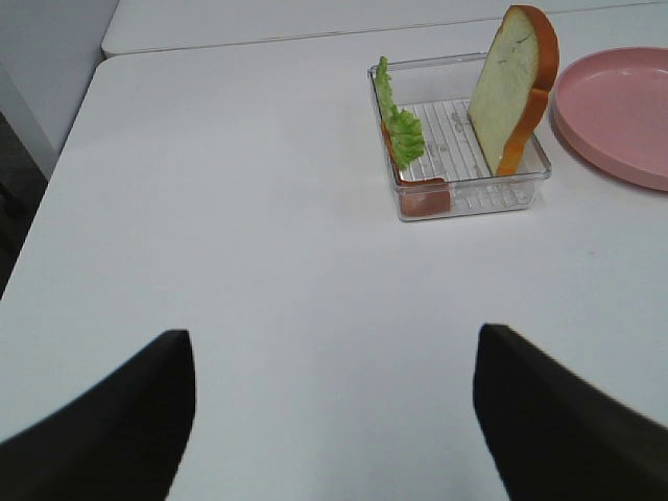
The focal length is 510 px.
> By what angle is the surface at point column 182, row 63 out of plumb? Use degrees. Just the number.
90
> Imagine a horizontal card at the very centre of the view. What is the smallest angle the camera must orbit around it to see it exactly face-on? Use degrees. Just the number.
38
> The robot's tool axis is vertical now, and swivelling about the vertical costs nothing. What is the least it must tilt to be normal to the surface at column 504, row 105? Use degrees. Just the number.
82
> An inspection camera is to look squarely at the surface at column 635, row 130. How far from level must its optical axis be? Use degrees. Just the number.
89
